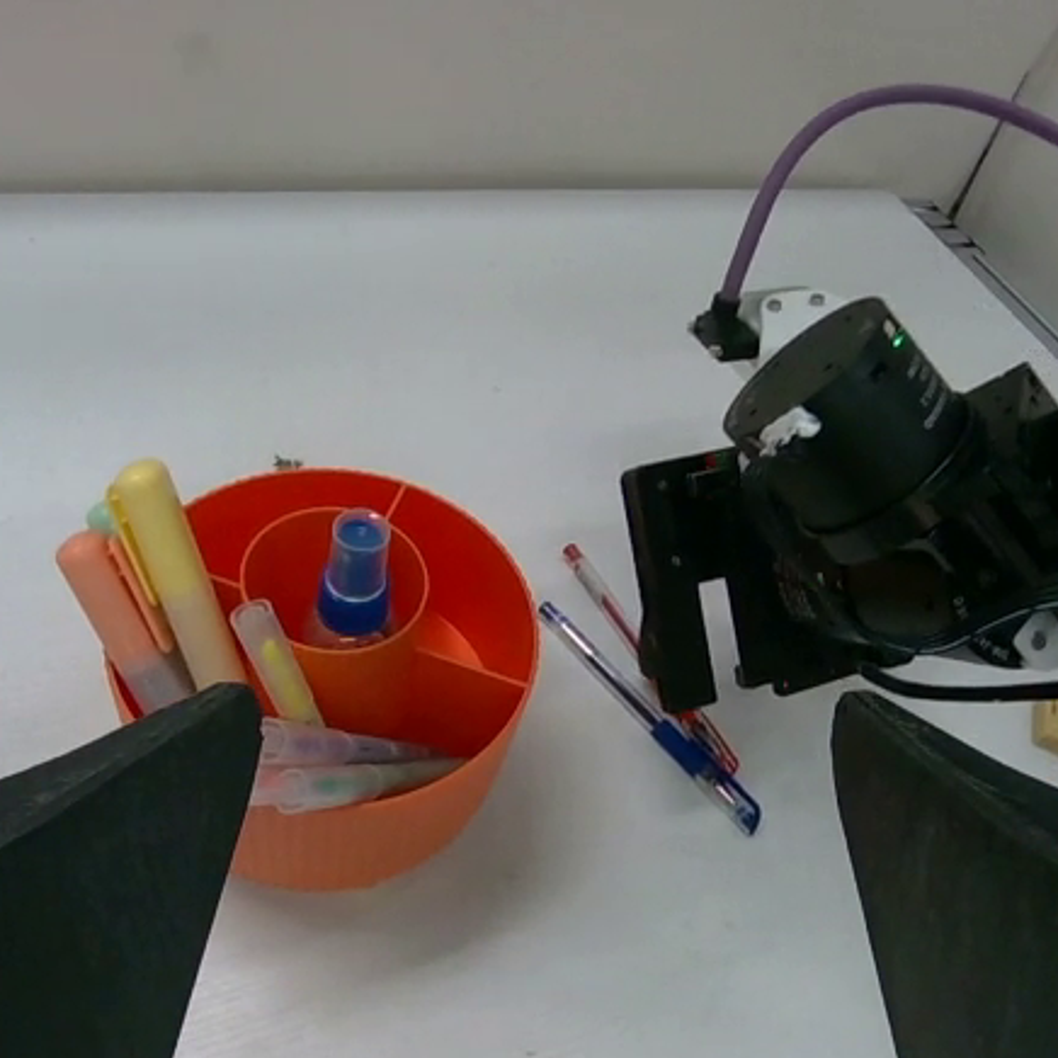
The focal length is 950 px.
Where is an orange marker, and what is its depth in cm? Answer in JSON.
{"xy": [110, 617], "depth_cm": 29.0}
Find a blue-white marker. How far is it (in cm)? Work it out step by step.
Position in the image: (355, 583)
Opposite edges: (323, 575), (387, 575)
Apparent span = 387 - 323 = 64 px
Real span ≈ 1.9 cm
Depth = focal length × real span / apparent span = 950 × 1.9 / 64 = 28.2 cm
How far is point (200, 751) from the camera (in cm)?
12.7
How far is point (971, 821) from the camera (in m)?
0.096
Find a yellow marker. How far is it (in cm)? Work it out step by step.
Position in the image: (173, 564)
Opposite edges: (143, 590), (205, 566)
Apparent span = √((205 - 143)² + (590 - 566)²) = 66 px
Real span ≈ 2.0 cm
Depth = focal length × real span / apparent span = 950 × 2.0 / 66 = 28.8 cm
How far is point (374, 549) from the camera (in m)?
0.276
